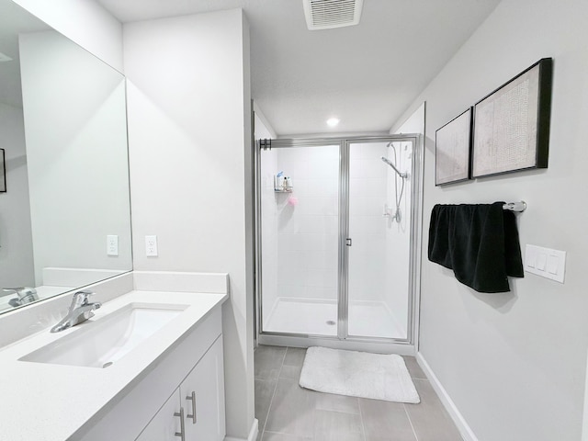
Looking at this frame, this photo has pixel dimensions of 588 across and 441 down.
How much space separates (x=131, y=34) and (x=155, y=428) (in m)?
1.94

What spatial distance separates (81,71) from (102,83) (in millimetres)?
96

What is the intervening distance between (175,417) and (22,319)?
0.70 meters

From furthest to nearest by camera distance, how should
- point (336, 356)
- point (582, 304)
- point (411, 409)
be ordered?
point (336, 356), point (411, 409), point (582, 304)

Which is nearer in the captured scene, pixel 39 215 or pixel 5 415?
pixel 5 415

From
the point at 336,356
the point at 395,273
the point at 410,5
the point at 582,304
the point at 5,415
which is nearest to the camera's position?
the point at 5,415

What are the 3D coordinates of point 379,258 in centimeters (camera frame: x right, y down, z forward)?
(103, 46, 285)

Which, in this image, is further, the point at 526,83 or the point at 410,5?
the point at 410,5

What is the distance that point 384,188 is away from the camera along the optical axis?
8.87ft

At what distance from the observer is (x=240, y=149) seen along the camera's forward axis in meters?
1.31

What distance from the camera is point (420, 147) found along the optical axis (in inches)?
88.8

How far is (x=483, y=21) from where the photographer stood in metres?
1.36

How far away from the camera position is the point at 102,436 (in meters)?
0.62

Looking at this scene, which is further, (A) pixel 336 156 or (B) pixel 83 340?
(A) pixel 336 156

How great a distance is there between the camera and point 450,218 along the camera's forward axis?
1578mm

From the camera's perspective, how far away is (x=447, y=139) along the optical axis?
1703 millimetres

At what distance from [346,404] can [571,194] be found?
5.85ft

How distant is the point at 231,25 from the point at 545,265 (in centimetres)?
186

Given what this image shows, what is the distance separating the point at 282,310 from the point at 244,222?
200 cm

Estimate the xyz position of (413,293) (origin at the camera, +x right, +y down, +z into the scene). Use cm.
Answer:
(118, 72, 235)

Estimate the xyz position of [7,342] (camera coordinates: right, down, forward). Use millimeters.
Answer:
(-1045, 444, 871)

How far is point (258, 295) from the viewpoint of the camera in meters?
2.50

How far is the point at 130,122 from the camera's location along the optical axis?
55.2 inches
